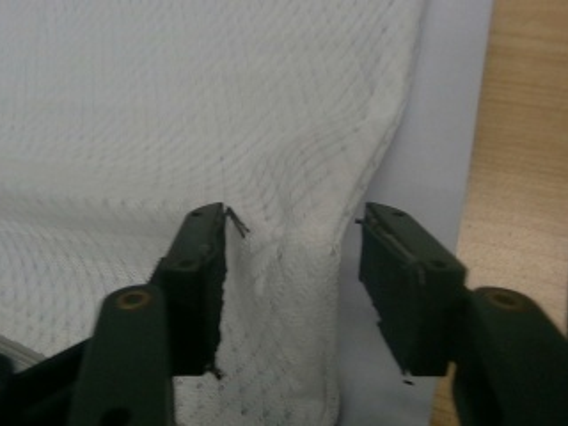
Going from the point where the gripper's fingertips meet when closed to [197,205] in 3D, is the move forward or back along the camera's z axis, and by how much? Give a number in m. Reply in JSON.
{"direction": "forward", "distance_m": 0.036}

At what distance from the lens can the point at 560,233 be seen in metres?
0.15

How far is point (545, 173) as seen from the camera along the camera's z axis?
15.4cm

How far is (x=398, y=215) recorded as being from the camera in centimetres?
9.6

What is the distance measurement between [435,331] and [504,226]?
3.78 inches

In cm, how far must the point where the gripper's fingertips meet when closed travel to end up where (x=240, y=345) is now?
3.9

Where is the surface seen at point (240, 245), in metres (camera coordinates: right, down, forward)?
(-0.015, 0.012, 0.135)

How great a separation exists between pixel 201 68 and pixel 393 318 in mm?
142

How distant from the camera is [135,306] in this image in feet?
0.21

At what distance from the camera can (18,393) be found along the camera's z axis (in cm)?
5.4

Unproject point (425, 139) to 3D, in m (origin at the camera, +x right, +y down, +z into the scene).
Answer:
(0.058, -0.030, 0.162)

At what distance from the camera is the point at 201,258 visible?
0.251 ft

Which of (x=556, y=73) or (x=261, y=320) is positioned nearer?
(x=261, y=320)

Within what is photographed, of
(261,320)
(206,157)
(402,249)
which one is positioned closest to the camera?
(402,249)

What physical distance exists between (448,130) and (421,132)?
1.0 centimetres

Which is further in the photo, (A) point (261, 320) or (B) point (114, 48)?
(B) point (114, 48)

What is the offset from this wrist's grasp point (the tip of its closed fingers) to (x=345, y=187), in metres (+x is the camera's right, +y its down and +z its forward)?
(0.017, -0.015, 0.010)

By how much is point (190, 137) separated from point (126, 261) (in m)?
0.06

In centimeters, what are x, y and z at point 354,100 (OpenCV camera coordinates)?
(2.8, -4.5, 15.6)

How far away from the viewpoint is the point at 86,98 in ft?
0.60

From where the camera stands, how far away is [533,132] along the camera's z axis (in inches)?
6.25

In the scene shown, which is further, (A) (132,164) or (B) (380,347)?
(A) (132,164)

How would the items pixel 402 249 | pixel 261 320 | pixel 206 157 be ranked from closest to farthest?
pixel 402 249, pixel 261 320, pixel 206 157

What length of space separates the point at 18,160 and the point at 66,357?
0.15m

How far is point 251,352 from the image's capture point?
116mm

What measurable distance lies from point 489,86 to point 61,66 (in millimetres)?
204

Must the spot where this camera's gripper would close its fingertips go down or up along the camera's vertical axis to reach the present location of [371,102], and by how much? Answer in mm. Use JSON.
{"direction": "up", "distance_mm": 49}
